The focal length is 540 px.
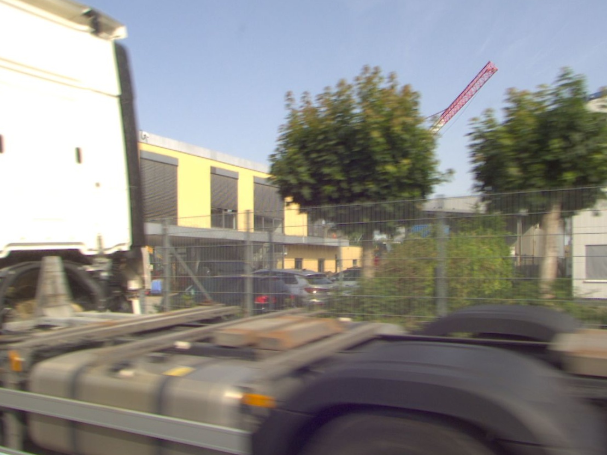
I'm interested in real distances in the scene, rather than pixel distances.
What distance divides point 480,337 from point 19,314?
387 centimetres

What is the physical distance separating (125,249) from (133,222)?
11.2 inches

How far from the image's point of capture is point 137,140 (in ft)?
19.0

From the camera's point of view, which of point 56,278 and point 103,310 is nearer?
point 56,278

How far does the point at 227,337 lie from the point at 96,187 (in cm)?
277

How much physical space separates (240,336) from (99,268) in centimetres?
265

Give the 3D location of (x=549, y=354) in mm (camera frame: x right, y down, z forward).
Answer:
(1422, 708, 3084)

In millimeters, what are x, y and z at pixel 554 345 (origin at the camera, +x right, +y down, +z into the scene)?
(1525, 691, 3250)

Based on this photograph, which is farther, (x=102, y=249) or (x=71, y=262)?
(x=71, y=262)

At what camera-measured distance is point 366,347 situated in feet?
12.0

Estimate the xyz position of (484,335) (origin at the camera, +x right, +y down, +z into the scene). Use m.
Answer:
(1.21, 0.70, 3.57)

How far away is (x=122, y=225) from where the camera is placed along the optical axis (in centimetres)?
554

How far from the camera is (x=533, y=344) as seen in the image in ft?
10.4

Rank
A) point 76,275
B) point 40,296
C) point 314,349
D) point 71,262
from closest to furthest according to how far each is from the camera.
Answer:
1. point 314,349
2. point 40,296
3. point 76,275
4. point 71,262

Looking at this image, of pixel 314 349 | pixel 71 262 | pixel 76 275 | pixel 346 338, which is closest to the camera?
pixel 346 338

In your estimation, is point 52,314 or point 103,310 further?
point 103,310

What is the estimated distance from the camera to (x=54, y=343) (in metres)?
3.48

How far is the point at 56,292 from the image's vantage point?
15.5ft

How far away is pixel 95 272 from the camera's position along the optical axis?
5.30m

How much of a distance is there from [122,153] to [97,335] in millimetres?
2444

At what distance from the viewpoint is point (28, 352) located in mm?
3198

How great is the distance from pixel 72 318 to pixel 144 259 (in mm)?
1257

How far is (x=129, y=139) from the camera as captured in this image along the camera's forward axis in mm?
5723
